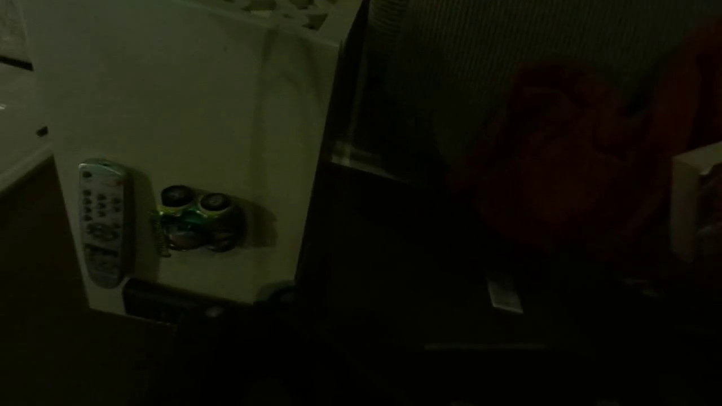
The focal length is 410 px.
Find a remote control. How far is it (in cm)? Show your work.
Pixel: (106, 202)
Edges: (80, 223), (132, 223)
Span in the image = 132 - 80 = 52 px
Real span ~ 5.2 cm
Distance from the camera = focal length * real span / span in the image = 410 * 5.2 / 52 = 41.0 cm
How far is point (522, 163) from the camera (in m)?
0.411
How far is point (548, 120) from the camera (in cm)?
38.4
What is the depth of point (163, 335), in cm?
59.5
